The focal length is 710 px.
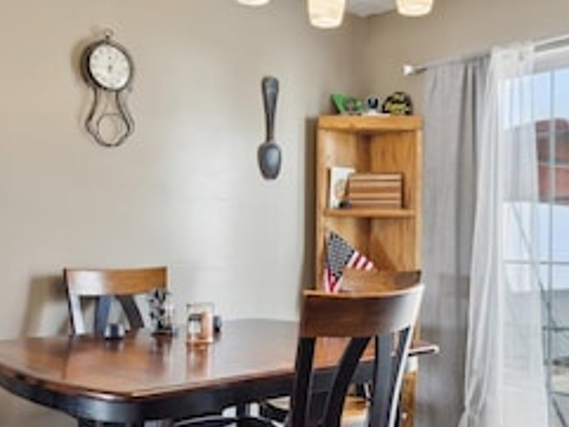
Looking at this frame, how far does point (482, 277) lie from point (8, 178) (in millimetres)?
2175

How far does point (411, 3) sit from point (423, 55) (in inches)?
70.4

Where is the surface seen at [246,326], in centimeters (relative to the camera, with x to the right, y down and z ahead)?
(-15, 47, 291)

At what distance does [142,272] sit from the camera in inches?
122

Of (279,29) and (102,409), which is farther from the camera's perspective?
(279,29)

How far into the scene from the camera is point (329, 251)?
374cm

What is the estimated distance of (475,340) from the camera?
134 inches

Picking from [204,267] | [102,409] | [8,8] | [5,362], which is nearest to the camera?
[102,409]

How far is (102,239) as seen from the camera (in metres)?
3.20

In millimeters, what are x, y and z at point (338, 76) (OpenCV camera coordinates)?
(321, -788, 4132)

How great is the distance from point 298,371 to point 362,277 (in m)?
1.42

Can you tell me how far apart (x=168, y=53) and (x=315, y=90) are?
925mm

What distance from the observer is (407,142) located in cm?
388

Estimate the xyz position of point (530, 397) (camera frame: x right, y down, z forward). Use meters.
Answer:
(1.13, 0.85, 3.19)

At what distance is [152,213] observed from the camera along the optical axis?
3372 mm

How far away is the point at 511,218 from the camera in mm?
3337

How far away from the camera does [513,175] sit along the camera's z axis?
132 inches

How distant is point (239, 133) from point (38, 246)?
3.91 ft

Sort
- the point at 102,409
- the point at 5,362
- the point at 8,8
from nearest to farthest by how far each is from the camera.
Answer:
the point at 102,409, the point at 5,362, the point at 8,8

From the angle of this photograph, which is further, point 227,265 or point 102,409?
point 227,265

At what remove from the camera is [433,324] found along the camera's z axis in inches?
143

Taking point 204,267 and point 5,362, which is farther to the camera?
point 204,267

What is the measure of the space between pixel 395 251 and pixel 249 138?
1.02 m
